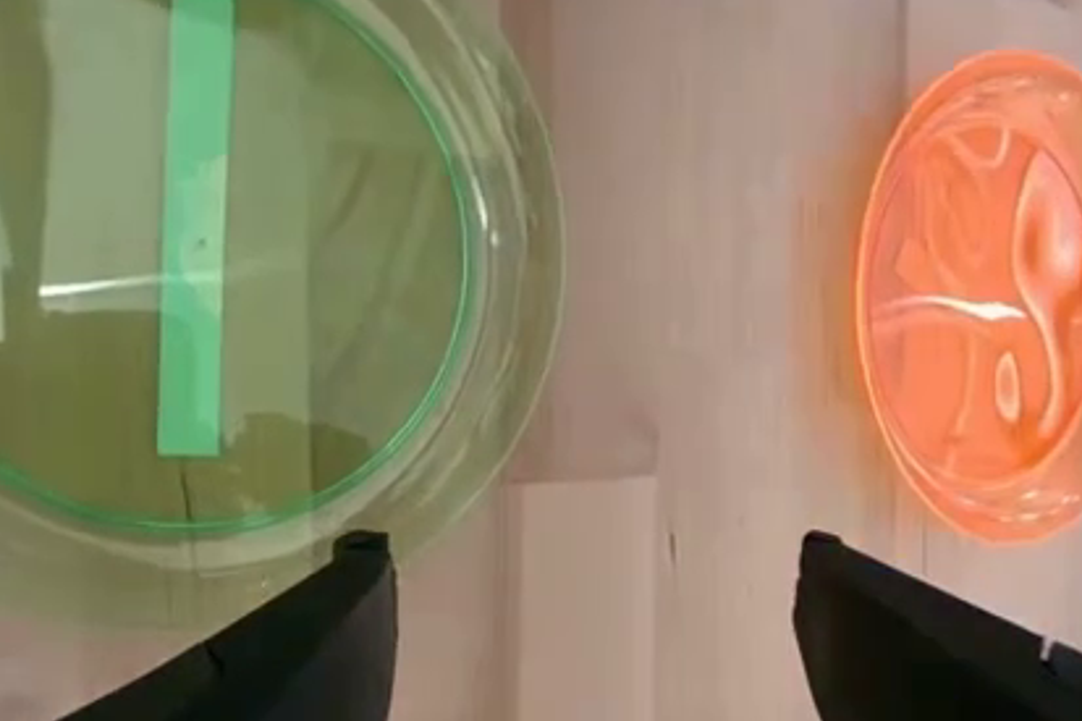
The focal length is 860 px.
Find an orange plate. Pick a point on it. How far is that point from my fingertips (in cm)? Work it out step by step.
Where the fingertips would meet: at (609, 567), depth: about 10.9 cm
Orange plate: at (1015, 250), depth: about 29.3 cm
Ahead = object depth - fingertip depth = 29.3 - 10.9 = 18.4 cm
Right of the fingertips: about 15.9 cm
Down from the fingertips: about -7.8 cm
Distance = sqrt(ahead^2 + right^2 + down^2) = sqrt(18.4^2 + 15.9^2 + (-7.8)^2) = 25.5 cm
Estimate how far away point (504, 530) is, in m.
0.21
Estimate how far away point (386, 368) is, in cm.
19.7
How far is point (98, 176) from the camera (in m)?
0.17
